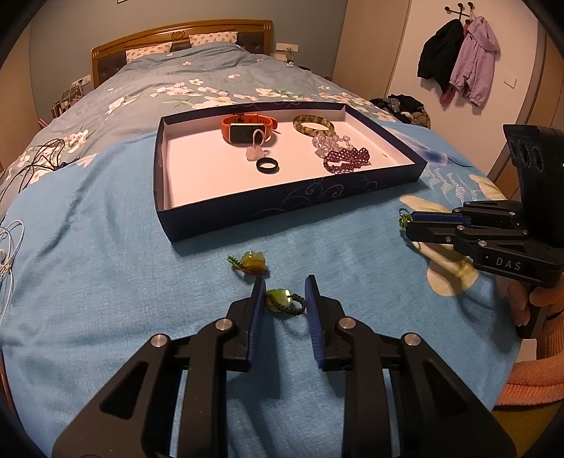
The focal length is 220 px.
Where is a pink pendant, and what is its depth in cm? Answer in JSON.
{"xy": [256, 152], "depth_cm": 22.0}
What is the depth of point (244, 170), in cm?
20.9
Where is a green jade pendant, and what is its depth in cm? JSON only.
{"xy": [279, 299], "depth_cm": 12.0}
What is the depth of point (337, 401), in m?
0.09
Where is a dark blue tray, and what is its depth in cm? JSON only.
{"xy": [282, 208], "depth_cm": 17.3}
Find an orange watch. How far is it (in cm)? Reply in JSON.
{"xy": [247, 130], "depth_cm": 23.1}
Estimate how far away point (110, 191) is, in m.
0.17
